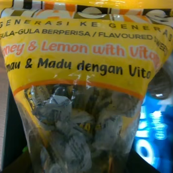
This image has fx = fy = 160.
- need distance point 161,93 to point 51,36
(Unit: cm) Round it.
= 14
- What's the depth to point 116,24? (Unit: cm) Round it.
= 8
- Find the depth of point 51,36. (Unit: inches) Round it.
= 3
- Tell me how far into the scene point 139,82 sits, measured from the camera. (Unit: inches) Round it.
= 3
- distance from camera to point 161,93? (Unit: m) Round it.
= 0.17
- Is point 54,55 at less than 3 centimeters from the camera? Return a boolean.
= false
